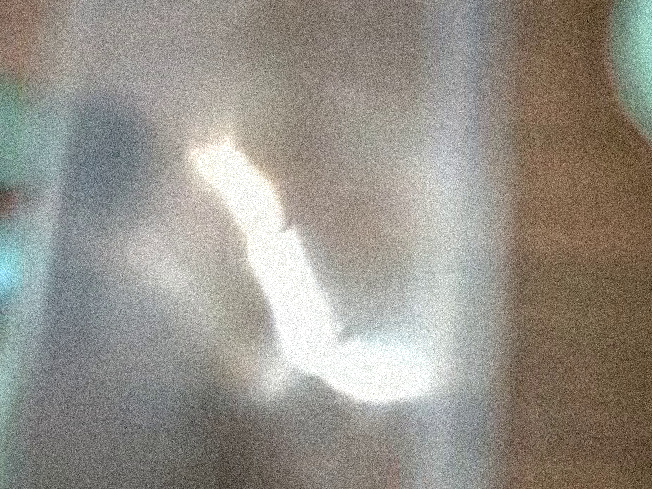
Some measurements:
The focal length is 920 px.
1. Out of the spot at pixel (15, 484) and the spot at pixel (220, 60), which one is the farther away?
The spot at pixel (220, 60), by depth.
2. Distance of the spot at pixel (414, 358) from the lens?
I'd say 0.405 metres.
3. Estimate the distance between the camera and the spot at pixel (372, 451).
The camera is 0.412 metres from the spot at pixel (372, 451).
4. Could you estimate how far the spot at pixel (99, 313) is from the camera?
The depth is 0.417 metres.
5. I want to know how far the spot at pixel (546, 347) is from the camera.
0.381 metres, roughly.
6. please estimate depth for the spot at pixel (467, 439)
Estimated at 0.382 metres.
